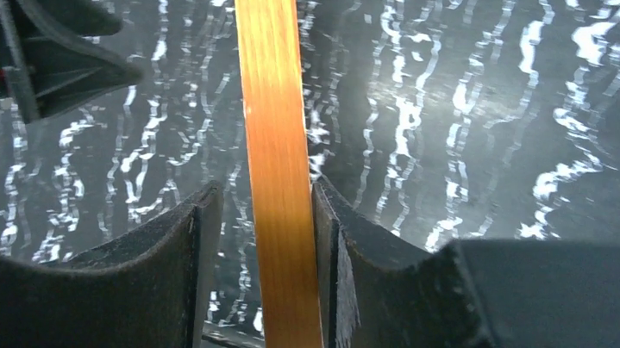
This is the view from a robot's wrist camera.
How far are the tips of the gripper jaws from the wooden rail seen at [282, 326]? A rough figure will do. Say it as you would aloud. fifty-two millimetres
